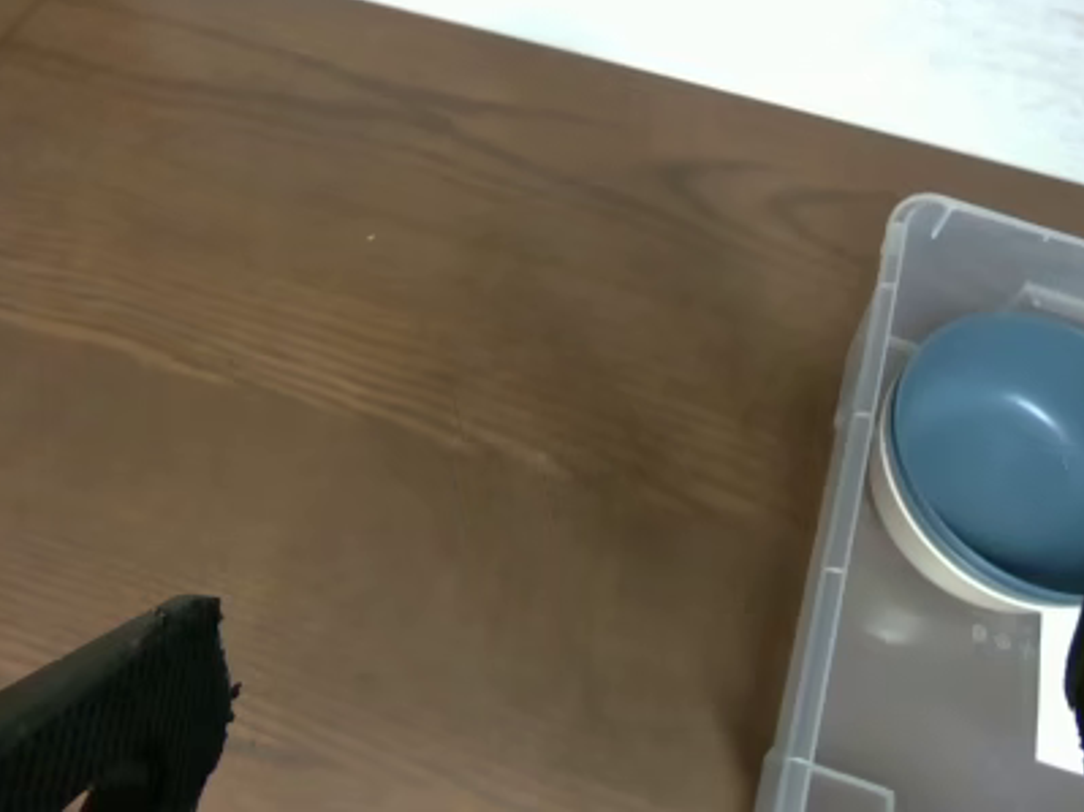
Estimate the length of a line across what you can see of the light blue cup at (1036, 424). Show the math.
Physical span ≈ 15.9 cm
Edges: (1036, 316), (1036, 606)
Span in pixels = 606 − 316 = 290 px
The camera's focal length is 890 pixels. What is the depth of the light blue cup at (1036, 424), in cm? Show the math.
Depth = focal length × physical span / span in pixels = 890 × 15.9 / 290 = 48.8 cm
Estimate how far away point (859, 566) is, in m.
0.53
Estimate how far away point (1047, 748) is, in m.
0.49
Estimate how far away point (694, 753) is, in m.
0.47
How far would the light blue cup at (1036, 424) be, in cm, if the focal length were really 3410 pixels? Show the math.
Depth = focal length × physical span / span in pixels = 3410 × 15.9 / 290 = 187.0 cm
